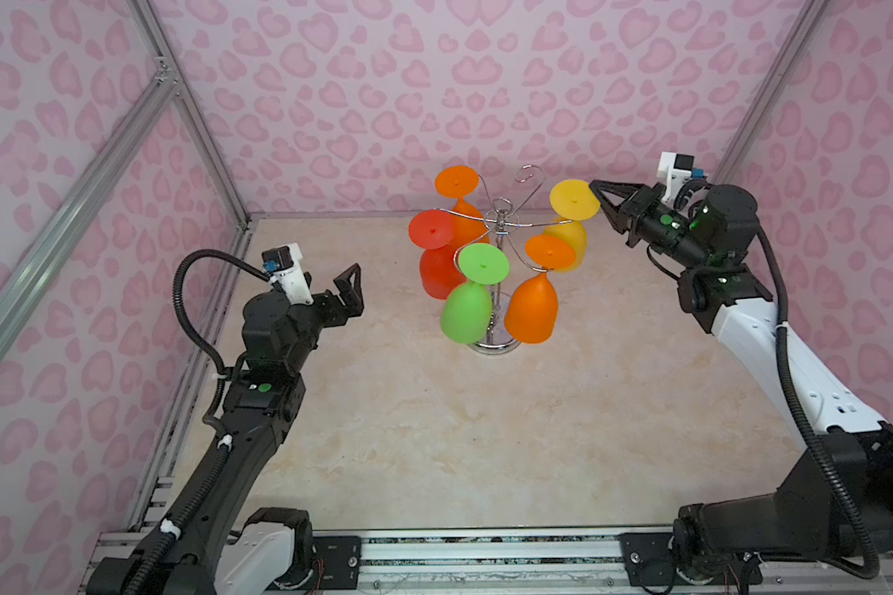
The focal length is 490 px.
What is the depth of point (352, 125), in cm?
107.0
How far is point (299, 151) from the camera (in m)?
1.122
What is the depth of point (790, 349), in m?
0.507
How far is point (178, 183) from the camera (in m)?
1.011
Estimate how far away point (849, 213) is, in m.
0.836
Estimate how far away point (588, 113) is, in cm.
105.6
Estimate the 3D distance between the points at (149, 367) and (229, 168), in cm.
48.3
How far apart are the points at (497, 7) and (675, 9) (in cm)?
32.8
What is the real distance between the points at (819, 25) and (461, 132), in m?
0.686
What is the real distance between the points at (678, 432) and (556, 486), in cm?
25.2
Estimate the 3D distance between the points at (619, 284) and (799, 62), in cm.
54.5
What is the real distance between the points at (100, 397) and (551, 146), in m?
0.996
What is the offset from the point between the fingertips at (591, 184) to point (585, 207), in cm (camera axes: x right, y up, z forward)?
-1.3, -3.7, -1.2
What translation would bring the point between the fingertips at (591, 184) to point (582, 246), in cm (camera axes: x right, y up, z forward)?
0.9, -9.4, 8.6
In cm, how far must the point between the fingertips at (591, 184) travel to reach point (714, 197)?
18.9
